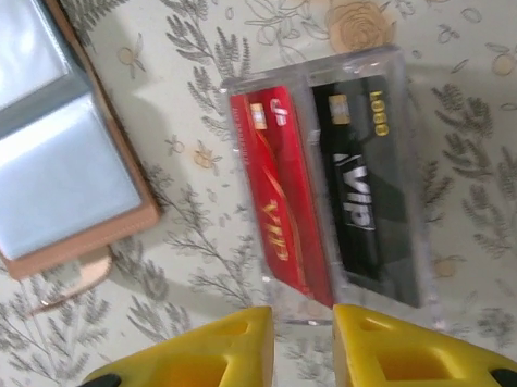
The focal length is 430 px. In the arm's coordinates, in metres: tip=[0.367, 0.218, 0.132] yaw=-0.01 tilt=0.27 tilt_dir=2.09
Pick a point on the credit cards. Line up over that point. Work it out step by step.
Credit cards: pixel (279, 191)
Where the gripper would land: (326, 219)
Gap right in the image ~ -0.021 m
Gap up in the image ~ 0.007 m
Image right, in the arm's axes = (cos(yaw), sin(yaw)) = (cos(-0.01), sin(-0.01)) = (1.000, -0.010)
Image up, in the arm's axes = (-sin(yaw), cos(yaw)) = (0.010, 1.000)
Move = gap right * image right + gap up * image up = -0.021 * (1.000, -0.010) + 0.007 * (0.010, 1.000) = (-0.021, 0.007) m
Goal = tip + move = (0.367, 0.218) + (-0.021, 0.007) = (0.346, 0.225) m
Length of the move = sqrt((-0.021)**2 + 0.007**2) = 0.022 m
Lined up already (within 0.02 m)? 0.022 >= 0.02, so no
